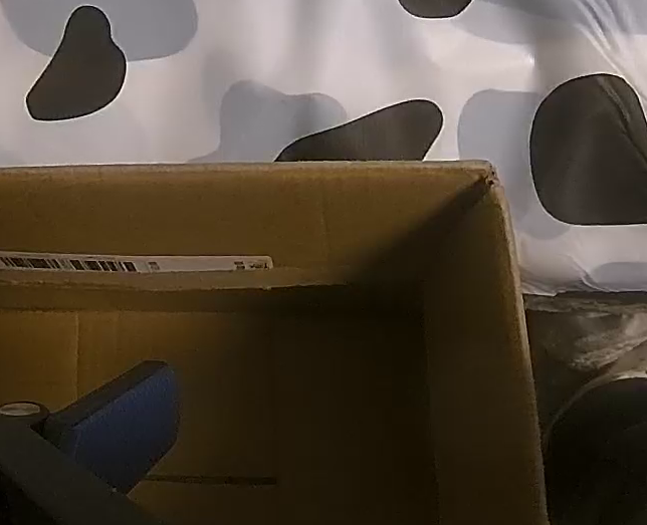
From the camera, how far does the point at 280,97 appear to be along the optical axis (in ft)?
0.811

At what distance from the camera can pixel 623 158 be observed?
255 mm

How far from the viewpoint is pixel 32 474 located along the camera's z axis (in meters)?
0.079

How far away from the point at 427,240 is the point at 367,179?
0.042 metres

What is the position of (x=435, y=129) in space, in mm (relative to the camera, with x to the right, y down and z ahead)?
(38, -46, 255)

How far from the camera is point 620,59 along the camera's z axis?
239 mm

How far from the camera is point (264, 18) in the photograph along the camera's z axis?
0.245 metres

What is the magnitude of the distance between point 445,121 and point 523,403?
11.3 cm

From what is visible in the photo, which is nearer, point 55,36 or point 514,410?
point 514,410

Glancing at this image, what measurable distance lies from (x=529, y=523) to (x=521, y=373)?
38 millimetres

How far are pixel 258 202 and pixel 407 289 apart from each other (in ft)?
0.269

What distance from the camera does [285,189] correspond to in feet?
0.683

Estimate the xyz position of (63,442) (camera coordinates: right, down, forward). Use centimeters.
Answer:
(-3.6, 2.5, 9.8)

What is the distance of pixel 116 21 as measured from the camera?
0.247 meters

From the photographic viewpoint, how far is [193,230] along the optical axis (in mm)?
232

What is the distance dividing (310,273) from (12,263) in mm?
110

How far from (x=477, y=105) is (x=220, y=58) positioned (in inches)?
3.56

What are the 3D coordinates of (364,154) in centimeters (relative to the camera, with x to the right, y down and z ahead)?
(1.4, -3.7, 25.4)

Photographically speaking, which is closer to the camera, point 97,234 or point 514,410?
point 514,410

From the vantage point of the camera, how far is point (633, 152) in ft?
0.831
